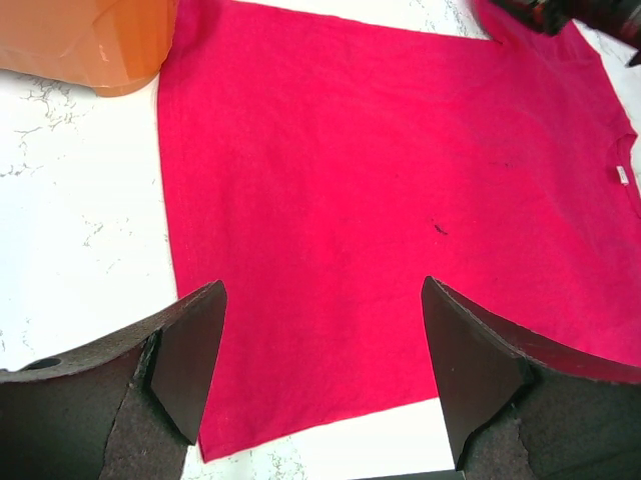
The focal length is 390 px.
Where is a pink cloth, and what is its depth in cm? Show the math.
Pixel: (348, 160)
Edge pixels: (385, 28), (425, 398)
Apparent size = sqrt((425 - 385)^2 + (398 - 28)^2) = 372 px
Real size ≈ 43.0 cm
Depth = focal length * real size / apparent size = 390 * 43.0 / 372 = 45.1 cm
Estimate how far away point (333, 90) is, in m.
0.434
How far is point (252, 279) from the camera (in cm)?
35.9
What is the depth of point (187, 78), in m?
0.381
